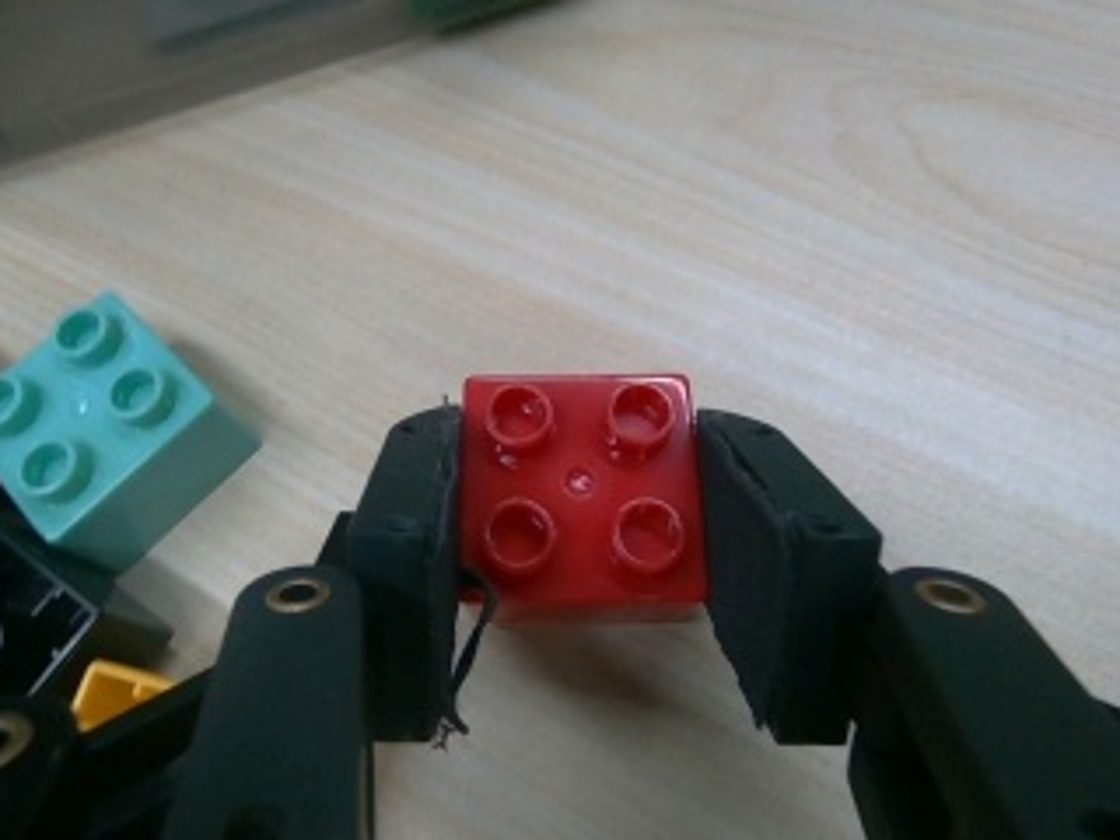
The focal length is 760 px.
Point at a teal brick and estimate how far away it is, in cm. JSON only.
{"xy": [110, 442], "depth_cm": 11.5}
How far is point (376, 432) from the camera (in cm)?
13.2
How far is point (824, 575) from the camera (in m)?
0.069
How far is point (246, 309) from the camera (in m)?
0.146
